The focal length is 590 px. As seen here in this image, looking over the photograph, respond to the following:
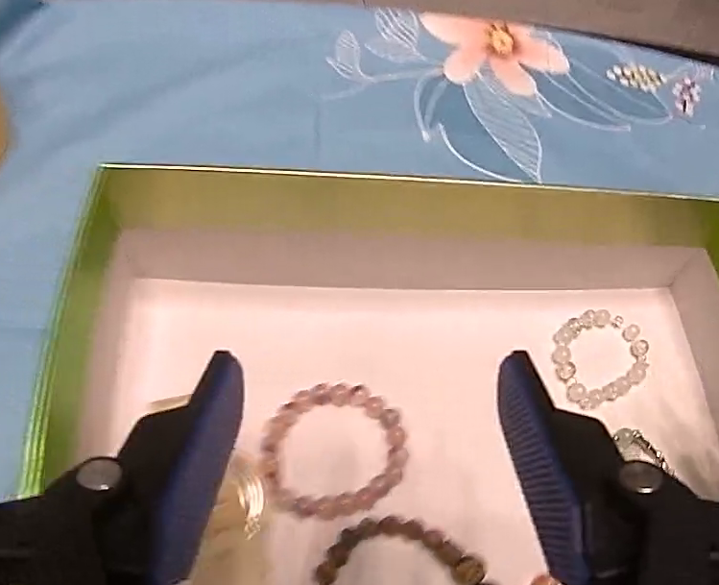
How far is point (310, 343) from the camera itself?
24.5 cm

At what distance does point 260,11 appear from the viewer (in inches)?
14.24

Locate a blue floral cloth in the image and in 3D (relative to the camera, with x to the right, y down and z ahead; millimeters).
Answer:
(214, 84), at (-86, -120, 323)

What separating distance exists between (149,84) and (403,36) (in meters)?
0.17

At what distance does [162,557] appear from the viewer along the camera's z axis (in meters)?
0.07

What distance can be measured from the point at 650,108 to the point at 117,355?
0.39 meters

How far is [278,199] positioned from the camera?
0.21 meters

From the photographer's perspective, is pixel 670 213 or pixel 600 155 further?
pixel 600 155

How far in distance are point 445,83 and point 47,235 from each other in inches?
10.04

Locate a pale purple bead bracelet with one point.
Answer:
[334,449]

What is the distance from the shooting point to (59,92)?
11.94 inches

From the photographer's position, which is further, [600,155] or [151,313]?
[600,155]

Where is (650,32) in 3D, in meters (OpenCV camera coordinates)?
(0.813, -0.698, 1.376)

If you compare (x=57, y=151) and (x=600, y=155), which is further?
(x=600, y=155)

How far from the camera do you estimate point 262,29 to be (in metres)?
0.35

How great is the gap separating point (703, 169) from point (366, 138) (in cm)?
23.9

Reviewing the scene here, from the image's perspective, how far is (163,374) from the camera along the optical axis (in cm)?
22.8

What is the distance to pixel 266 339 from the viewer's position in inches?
9.57

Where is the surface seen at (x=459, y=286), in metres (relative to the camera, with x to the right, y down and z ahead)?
(0.045, -0.002, 0.266)
